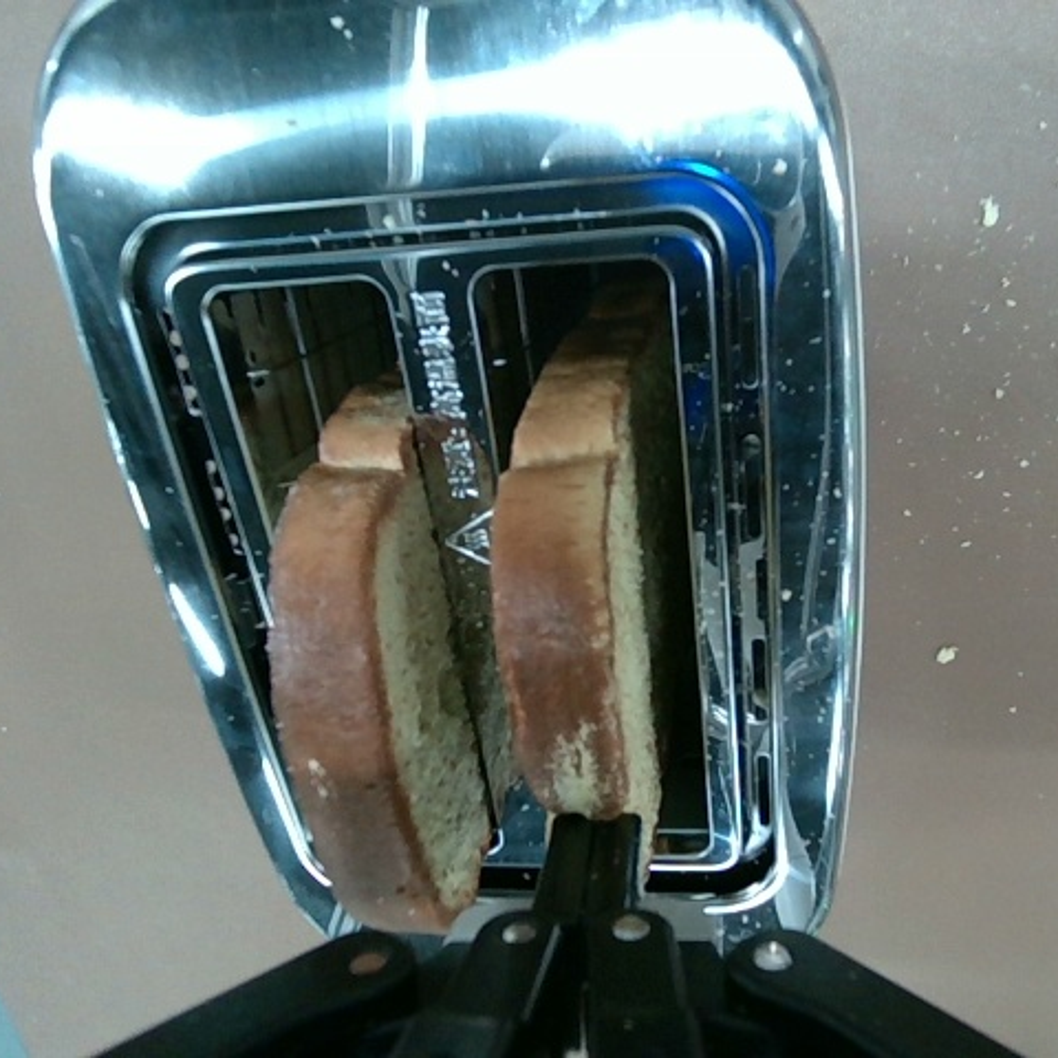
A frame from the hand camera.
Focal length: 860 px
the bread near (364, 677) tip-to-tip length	3.7 inches
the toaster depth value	5.7 inches
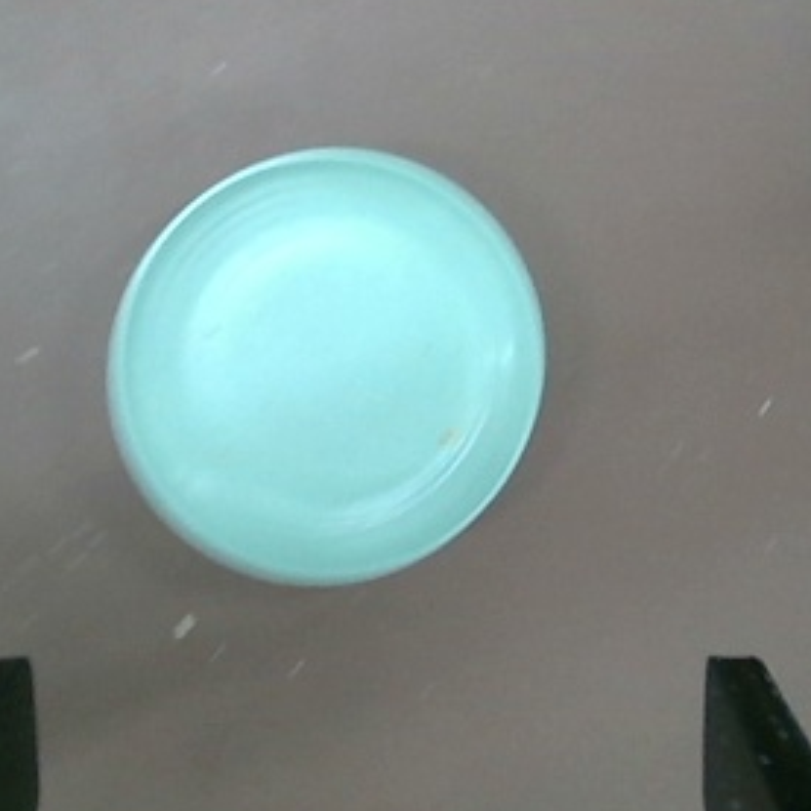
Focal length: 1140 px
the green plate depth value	21.2 inches
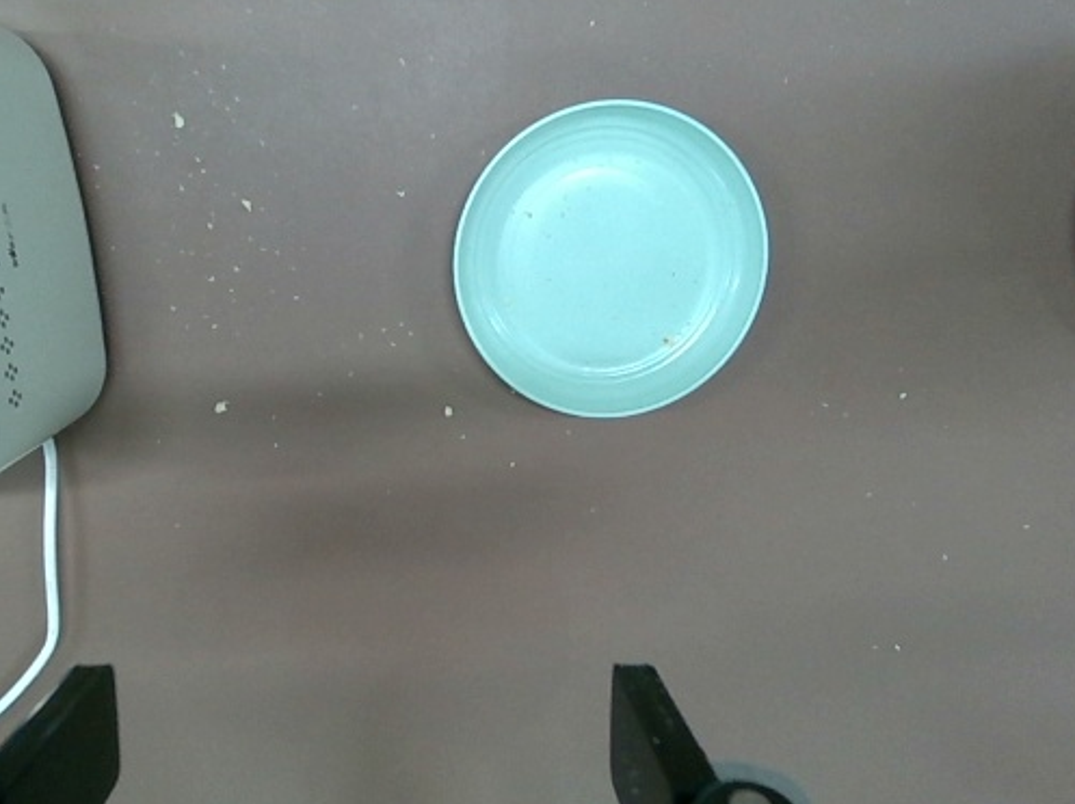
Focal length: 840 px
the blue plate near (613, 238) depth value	21.1 inches
